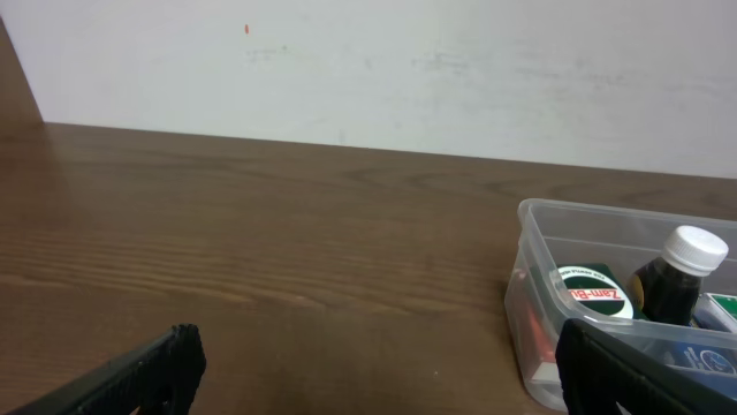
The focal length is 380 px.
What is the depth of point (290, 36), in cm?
51.4
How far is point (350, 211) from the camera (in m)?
0.45
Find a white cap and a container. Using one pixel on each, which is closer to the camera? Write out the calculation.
White cap: pixel (694, 249), depth ≈ 23.4 cm
Container: pixel (574, 232), depth ≈ 31.1 cm
Compare the depths: 23.4 < 31.1
Closer to the camera: white cap
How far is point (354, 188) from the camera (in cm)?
49.7
